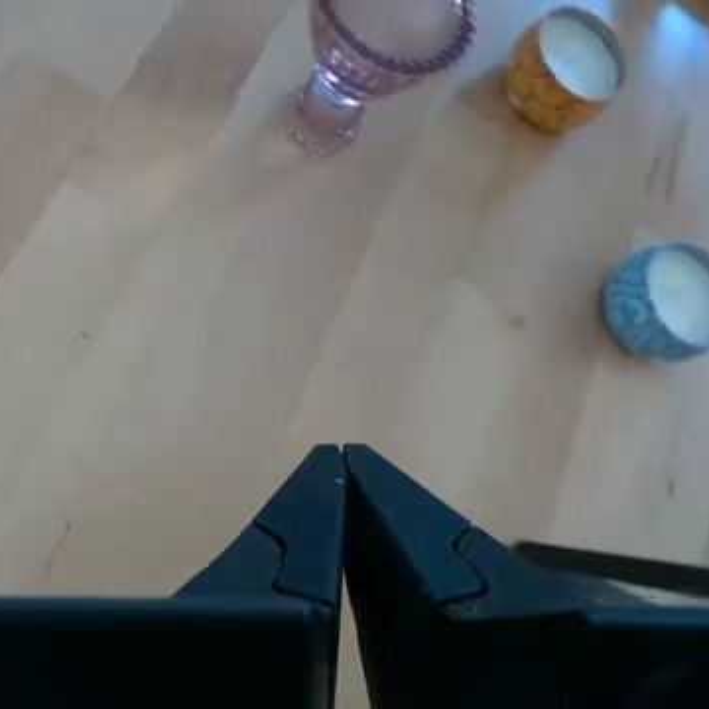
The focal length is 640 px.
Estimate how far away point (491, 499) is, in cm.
30.9
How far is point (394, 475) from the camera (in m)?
0.091
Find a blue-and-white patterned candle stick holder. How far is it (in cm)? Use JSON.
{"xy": [668, 288], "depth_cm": 32.5}
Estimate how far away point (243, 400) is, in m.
0.286
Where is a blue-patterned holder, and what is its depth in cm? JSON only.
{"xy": [646, 337], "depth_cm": 32.7}
